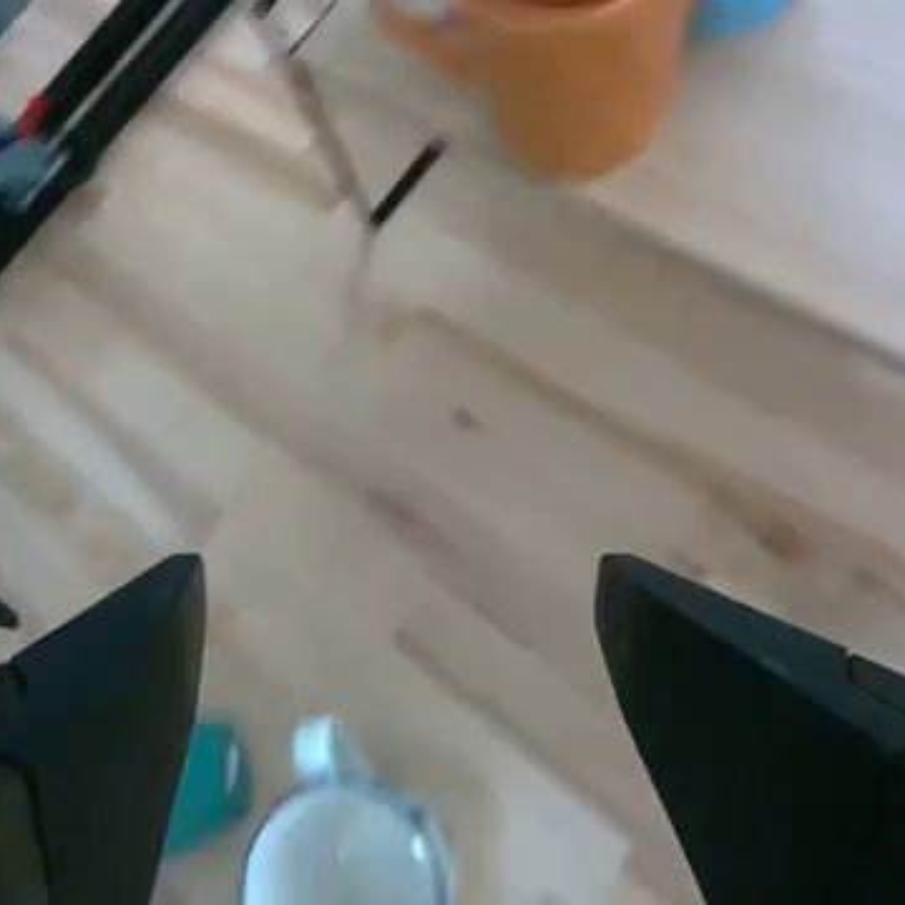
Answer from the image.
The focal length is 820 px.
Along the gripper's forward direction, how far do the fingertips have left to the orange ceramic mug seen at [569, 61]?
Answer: 0.205 m
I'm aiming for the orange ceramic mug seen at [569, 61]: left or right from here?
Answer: right
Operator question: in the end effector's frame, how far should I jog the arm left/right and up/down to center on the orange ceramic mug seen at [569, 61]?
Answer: 0.064 m to the right, 0.081 m up
